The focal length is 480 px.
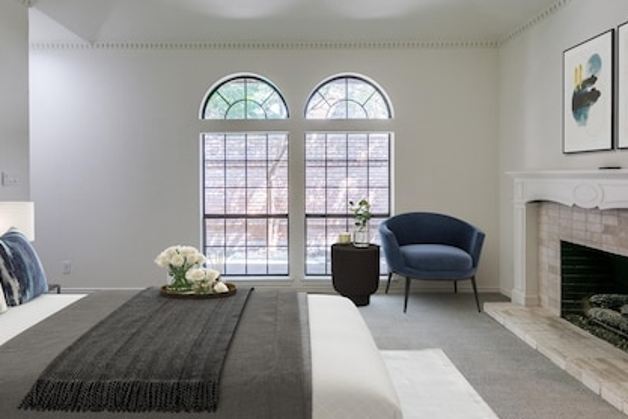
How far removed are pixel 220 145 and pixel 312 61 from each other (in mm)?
1476

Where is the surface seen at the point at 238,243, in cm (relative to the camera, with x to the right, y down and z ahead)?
(-92, 40, 582)

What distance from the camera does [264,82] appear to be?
554cm

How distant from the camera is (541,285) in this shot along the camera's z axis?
464 cm

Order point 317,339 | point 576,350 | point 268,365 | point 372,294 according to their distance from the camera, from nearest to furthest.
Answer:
point 268,365 < point 317,339 < point 576,350 < point 372,294

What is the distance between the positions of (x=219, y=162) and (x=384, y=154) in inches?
78.7

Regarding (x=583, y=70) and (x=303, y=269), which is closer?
(x=583, y=70)

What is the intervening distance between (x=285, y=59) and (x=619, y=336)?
13.4 ft

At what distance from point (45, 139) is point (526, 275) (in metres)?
5.30

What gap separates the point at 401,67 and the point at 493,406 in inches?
150

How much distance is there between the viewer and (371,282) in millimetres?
4957

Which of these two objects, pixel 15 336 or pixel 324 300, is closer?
pixel 15 336

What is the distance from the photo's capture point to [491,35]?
5.40m

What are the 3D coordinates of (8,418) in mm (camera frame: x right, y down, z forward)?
(-1004, 680, 1588)

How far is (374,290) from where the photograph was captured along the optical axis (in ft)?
16.3

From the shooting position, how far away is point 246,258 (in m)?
5.85

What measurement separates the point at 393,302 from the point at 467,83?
2643 mm

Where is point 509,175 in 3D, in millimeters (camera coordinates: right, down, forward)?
(2103, -377, 5224)

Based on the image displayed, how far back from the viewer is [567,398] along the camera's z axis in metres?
2.98

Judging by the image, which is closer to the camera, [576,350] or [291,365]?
[291,365]

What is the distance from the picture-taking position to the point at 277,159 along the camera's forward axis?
570 cm

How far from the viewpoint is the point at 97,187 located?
5395 millimetres

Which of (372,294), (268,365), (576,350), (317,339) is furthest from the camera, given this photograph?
(372,294)
